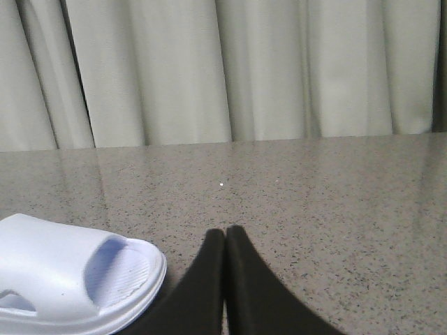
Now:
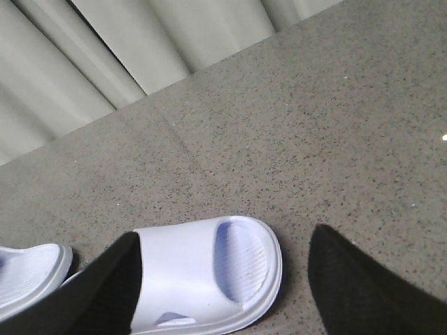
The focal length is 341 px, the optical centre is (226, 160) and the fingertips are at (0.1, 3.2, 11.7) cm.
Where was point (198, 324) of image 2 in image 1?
[38, 321]
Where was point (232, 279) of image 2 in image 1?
[102, 292]
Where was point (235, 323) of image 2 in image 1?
[81, 332]
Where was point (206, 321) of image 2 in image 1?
[49, 318]
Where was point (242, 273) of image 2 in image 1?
[115, 289]
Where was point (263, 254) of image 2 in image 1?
[146, 273]
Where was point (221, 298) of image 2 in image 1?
[80, 292]
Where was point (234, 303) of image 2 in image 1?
[92, 303]
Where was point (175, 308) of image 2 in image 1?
[22, 286]
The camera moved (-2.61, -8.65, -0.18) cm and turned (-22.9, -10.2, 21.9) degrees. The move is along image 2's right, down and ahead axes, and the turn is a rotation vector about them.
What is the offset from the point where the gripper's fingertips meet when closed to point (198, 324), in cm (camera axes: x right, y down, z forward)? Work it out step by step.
Match in image 1: (38, 321)
Lens distortion: small
Corrected for the turn = (38, 321) rotated by (22.9, 10.2, -21.9) degrees = (163, 209)
Disparity in y = 209 - 324 = -115 px
Pixels from centre = 209 - 160 = 49 px
Depth = (focal length * move down - pixels from centre * move ahead) / disparity = (341 * (-8.65) - 49 * (-0.18)) / (-115) = (-2949.65 - (-8.82)) / (-115) = -2940.83 / (-115) = 25.6 cm
Right of the camera: about -2.0 cm
Down from the camera: about 12.2 cm
Offset = (right, down, depth) - fingertips = (-2.0, 12.2, 25.6) - (0.1, 3.2, 11.7) = (-2.1, 9.0, 13.9) cm
Would the fingertips close on that exact spot? no
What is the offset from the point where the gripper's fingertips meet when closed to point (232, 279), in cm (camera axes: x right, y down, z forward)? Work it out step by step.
Match in image 1: (102, 292)
Lens distortion: small
Corrected for the turn = (102, 292) rotated by (22.9, 10.2, -21.9) degrees = (200, 171)
Disparity in y = 171 - 279 = -108 px
Pixels from centre = 171 - 160 = 11 px
Depth = (focal length * move down - pixels from centre * move ahead) / disparity = (341 * (-8.65) - 11 * (-0.18)) / (-108) = (-2949.65 - (-1.98)) / (-108) = -2947.67 / (-108) = 27.3 cm
Right of the camera = (x - centre x) * depth / focal length = (232 - 226) * 27.3 / 341 = 0.5 cm
Down from the camera = (y - centre y) * depth / focal length = (279 - 160) * 27.3 / 341 = 9.5 cm
Offset = (right, down, depth) - fingertips = (0.5, 9.5, 27.3) - (0.1, 3.2, 11.7) = (0.4, 6.3, 15.6) cm
Would the fingertips close on that exact spot? no
